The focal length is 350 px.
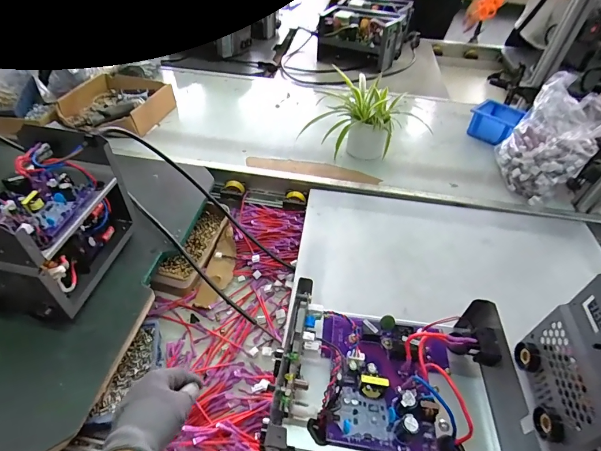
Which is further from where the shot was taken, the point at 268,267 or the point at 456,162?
the point at 456,162

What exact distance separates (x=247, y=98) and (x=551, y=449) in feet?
3.526

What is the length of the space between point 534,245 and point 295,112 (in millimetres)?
680

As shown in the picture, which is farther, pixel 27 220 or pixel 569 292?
pixel 569 292

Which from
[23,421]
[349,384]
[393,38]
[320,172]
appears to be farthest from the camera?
[393,38]

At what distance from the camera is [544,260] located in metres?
0.665

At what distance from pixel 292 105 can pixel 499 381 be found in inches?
35.65

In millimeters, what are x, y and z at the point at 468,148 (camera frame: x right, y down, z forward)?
(441, -203, 932)

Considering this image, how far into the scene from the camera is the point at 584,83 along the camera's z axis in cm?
118.3

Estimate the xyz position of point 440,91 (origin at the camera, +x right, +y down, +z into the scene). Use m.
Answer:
(0.531, -0.506, 1.334)

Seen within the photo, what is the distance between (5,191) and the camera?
48.0cm

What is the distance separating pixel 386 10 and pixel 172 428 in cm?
154.3

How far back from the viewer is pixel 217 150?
34.29 inches

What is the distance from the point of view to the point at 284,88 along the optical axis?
113.1 cm

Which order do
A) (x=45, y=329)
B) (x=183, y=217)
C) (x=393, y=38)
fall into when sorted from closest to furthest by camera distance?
(x=45, y=329)
(x=183, y=217)
(x=393, y=38)

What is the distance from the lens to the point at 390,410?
0.333 m

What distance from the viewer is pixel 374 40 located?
1.274m

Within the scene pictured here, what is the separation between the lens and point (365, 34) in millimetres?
1270

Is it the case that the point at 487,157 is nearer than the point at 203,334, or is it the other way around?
the point at 203,334

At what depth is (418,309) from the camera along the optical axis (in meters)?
0.579

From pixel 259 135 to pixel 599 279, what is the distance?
2.627 ft

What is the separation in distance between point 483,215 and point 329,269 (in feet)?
1.164

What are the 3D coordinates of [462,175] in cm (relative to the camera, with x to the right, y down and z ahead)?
(37.2, -11.5, 81.0)
